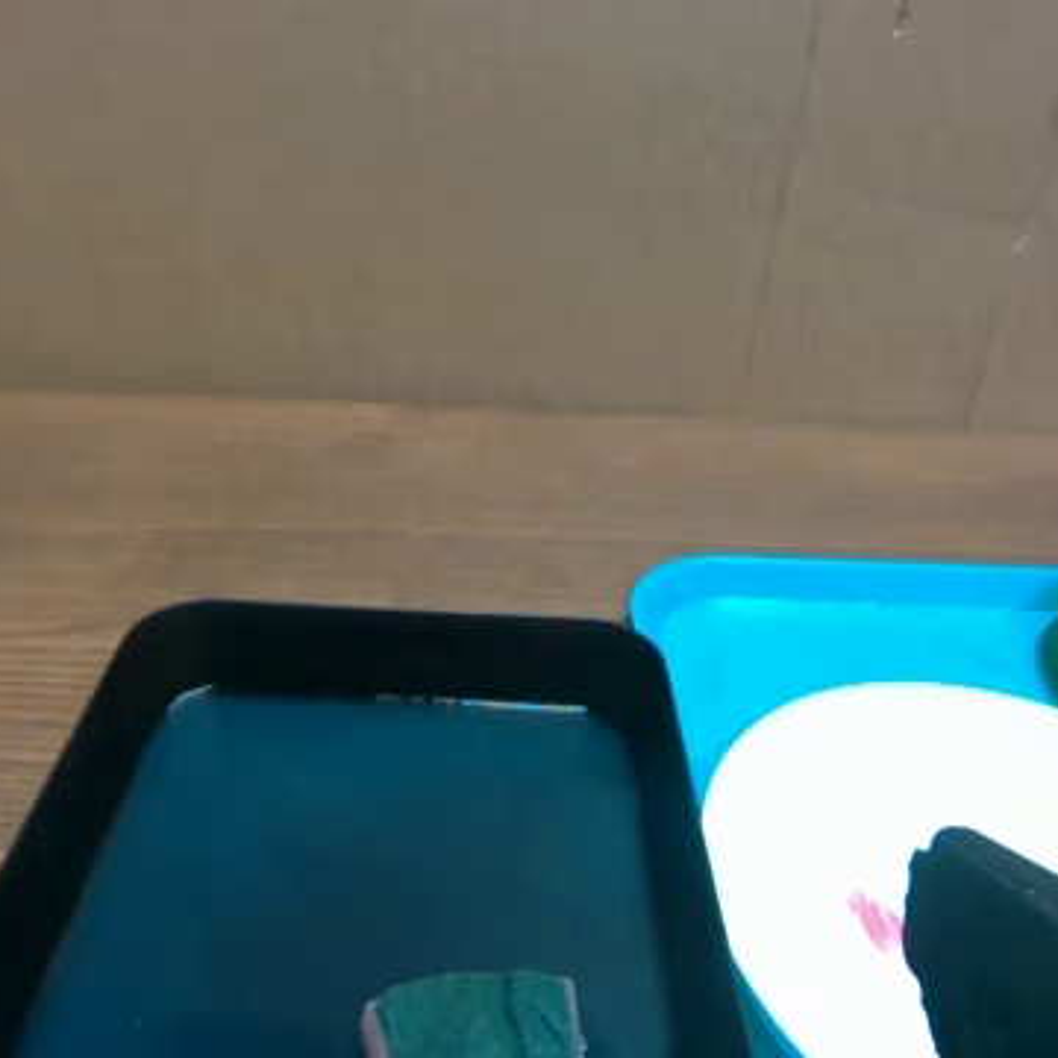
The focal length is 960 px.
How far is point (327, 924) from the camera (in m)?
0.280
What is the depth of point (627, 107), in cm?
53.4
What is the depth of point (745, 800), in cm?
30.0
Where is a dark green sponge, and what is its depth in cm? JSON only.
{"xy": [456, 1015], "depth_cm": 22.7}
